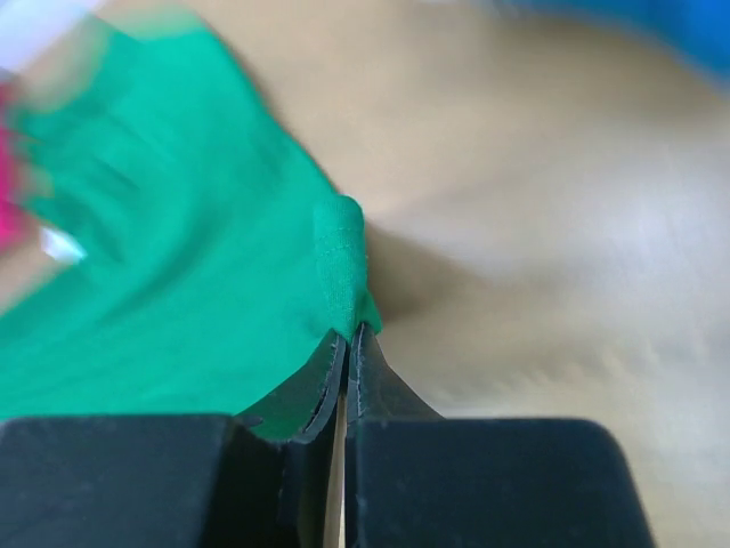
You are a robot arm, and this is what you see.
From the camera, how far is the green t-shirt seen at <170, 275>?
35.6cm

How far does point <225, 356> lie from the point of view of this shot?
33.9cm

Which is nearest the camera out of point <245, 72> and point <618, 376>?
point <618, 376>

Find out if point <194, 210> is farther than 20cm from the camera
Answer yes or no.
yes

